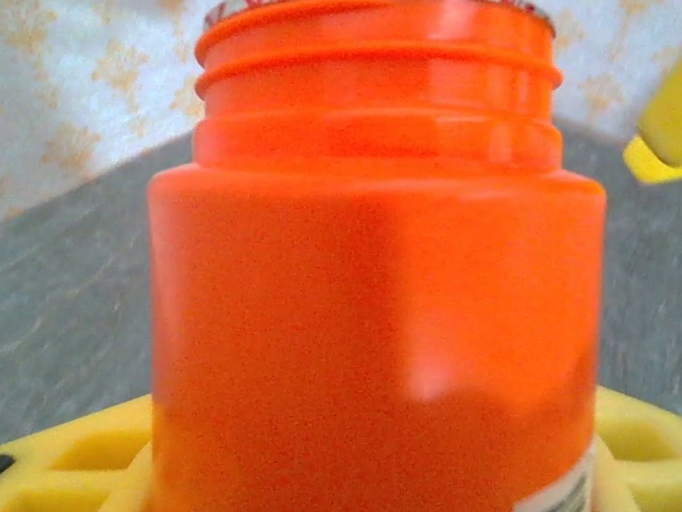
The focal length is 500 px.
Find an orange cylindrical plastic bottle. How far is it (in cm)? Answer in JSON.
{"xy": [376, 240], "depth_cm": 4.7}
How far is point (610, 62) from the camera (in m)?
0.618
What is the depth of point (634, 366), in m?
0.370
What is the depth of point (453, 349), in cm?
4.9
